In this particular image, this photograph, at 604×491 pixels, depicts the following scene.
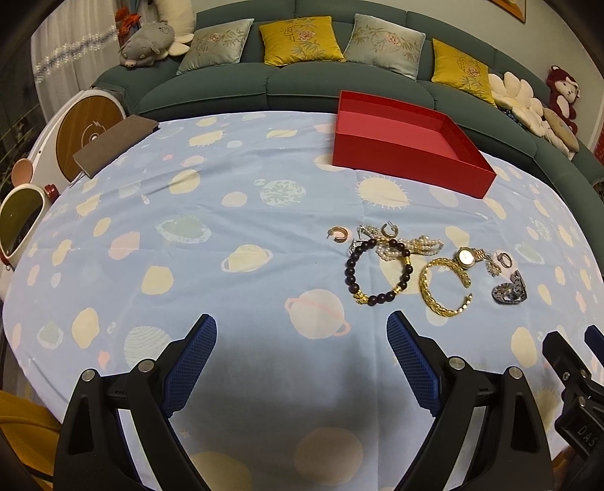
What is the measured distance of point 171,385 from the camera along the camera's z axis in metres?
0.06

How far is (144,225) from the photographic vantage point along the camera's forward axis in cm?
22.9

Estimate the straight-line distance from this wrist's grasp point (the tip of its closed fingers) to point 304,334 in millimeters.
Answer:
43

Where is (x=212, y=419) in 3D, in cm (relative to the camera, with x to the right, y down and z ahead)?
(-6.3, 11.5, 12.4)

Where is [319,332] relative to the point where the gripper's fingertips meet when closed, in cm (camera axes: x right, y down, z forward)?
(1.3, 2.3, 3.6)

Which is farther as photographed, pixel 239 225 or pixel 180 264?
pixel 239 225

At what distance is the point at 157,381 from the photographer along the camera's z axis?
62 millimetres

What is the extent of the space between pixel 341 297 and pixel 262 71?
1.07 meters

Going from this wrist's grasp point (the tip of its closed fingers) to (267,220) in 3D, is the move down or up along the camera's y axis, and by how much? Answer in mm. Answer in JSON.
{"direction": "up", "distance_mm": 69}

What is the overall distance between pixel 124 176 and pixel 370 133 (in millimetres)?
436

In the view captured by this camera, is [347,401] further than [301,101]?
No

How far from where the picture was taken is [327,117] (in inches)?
15.75

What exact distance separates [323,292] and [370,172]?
0.606 ft

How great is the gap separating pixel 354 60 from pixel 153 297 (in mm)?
1377

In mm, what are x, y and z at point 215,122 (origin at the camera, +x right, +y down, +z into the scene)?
(-177, -267, 397)

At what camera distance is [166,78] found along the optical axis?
89.0 centimetres

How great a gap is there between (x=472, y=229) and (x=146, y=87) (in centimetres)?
146.8

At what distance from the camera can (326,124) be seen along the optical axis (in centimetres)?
37.7

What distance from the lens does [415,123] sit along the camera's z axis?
40.8cm

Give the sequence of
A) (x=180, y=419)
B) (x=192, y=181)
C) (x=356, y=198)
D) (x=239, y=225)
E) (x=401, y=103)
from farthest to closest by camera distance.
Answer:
(x=401, y=103), (x=192, y=181), (x=356, y=198), (x=239, y=225), (x=180, y=419)

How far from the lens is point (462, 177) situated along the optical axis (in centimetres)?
25.4

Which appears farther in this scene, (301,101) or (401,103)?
(301,101)

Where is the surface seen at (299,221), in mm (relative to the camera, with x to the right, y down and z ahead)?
(-4, -32, 232)

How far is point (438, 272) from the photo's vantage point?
198 mm

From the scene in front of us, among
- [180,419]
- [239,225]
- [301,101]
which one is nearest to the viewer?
[180,419]

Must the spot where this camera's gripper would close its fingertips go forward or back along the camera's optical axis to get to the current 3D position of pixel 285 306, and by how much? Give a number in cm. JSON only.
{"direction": "forward", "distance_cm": 4.9}

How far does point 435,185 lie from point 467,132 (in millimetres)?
831
